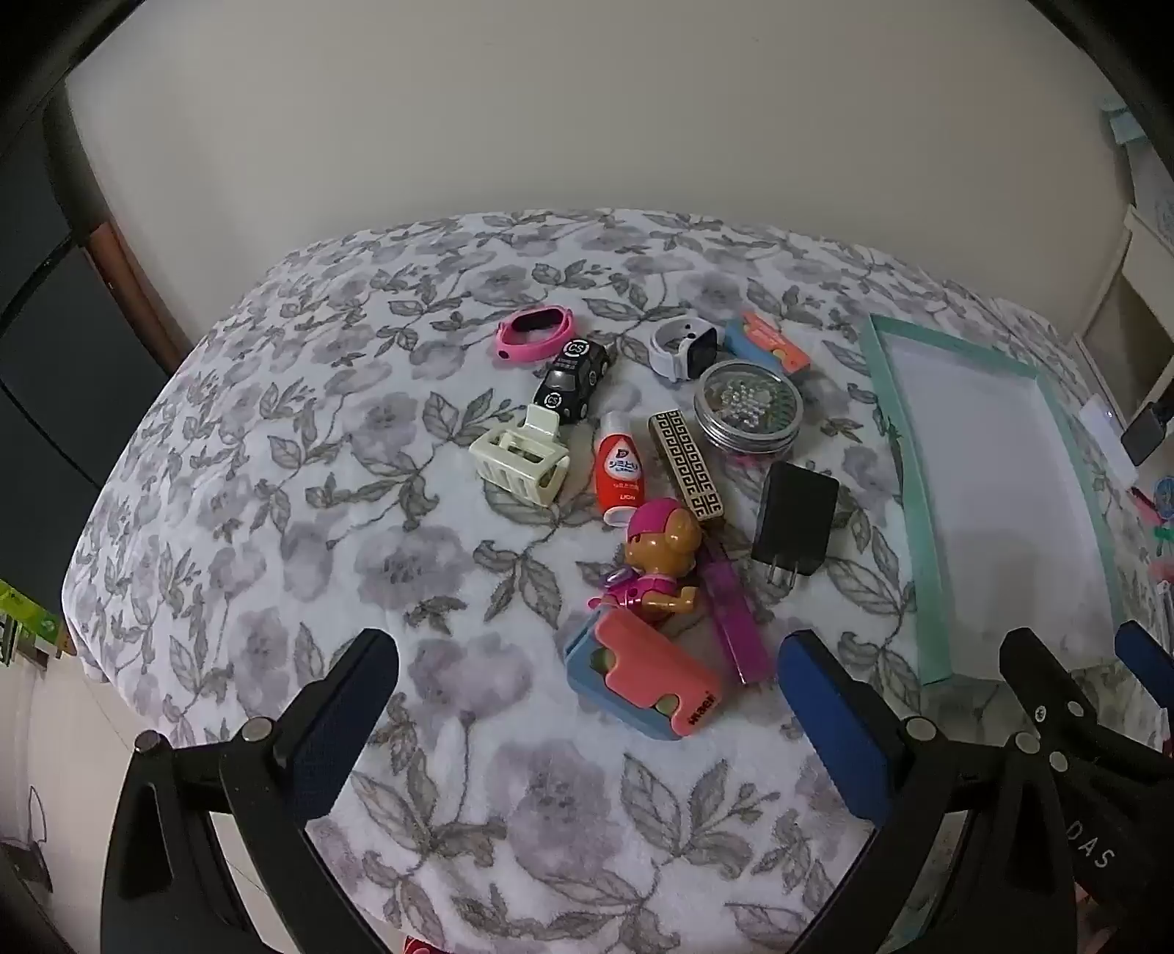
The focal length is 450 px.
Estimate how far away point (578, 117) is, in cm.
39.9
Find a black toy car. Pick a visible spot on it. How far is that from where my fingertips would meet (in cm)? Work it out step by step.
Where the fingertips would meet: pixel (584, 622), depth ≈ 13.1 cm
Black toy car: pixel (577, 369), depth ≈ 29.1 cm
Ahead = object depth − fingertip depth = 29.1 − 13.1 = 16.0 cm
Right of the fingertips ≈ -0.5 cm
Down from the fingertips ≈ -12.5 cm
Total distance = √(ahead² + right² + down²) = √(16.0² + (-0.5)² + (-12.5)²) = 20.3 cm
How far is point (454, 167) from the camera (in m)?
0.478
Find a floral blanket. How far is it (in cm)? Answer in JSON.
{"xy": [295, 494], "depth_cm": 29.2}
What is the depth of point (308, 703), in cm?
7.3
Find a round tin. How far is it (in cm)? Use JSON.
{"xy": [748, 409], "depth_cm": 25.8}
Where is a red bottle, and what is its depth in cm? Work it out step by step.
Position in the image: (617, 461)
Edge pixels: (594, 471), (641, 466)
Apparent size = √((641 − 594)² + (471 − 466)²) = 47 px
True size ≈ 2.7 cm
Depth = focal length × true size ÷ apparent size = 450 × 2.7 ÷ 47 = 25.9 cm
